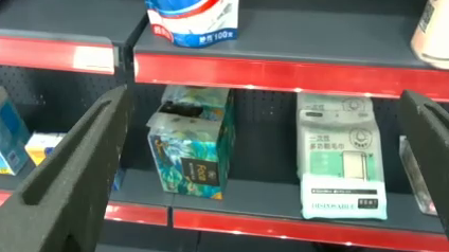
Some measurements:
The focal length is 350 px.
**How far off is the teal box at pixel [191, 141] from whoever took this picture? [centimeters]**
69.4

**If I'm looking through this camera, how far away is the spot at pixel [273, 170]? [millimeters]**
865

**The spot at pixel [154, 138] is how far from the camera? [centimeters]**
71.9

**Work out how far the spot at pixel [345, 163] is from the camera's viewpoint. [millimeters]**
759

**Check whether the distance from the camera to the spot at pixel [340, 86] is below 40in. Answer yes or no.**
Yes

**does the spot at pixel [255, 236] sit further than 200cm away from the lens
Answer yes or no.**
No

